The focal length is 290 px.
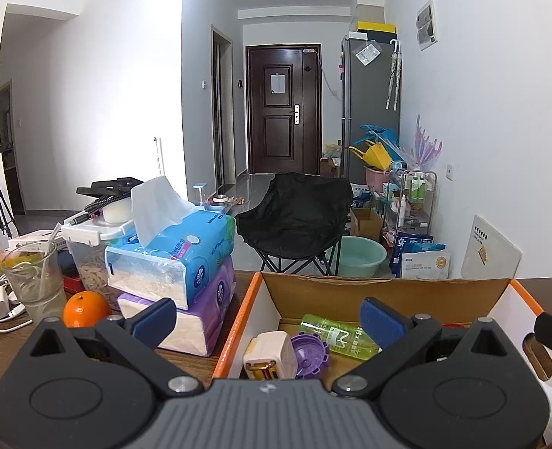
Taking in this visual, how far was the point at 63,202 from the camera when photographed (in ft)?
9.347

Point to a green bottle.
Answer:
[338, 337]

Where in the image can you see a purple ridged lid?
[309, 354]

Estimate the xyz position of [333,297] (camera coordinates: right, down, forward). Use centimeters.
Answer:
(6.5, 8.2, 31.5)

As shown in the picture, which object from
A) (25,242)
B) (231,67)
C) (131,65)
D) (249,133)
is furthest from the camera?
(249,133)

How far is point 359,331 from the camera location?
27.5 centimetres

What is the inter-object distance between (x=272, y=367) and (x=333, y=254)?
1.475 m

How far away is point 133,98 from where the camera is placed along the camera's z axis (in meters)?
2.316

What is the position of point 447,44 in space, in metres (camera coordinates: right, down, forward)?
(1.066, -1.118, 1.301)

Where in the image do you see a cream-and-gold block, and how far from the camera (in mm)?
[269,358], 208 mm

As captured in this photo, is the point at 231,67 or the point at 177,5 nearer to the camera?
the point at 177,5

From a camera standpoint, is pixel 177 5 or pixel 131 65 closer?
pixel 177 5

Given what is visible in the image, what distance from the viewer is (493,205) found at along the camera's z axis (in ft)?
3.383

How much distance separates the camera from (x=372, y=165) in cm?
241.6

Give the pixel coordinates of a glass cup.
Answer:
(37,277)

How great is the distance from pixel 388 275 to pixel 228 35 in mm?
3540

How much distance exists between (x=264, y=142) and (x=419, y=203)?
320.9 centimetres

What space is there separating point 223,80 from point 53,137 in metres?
2.349

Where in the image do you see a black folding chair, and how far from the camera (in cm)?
[298,215], 159.2 cm

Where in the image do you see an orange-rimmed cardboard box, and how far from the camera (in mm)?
(386, 292), 304 mm

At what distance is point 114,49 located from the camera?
214.3 cm

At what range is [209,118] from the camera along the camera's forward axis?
3.025 metres

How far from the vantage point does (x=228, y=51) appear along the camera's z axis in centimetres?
343.2
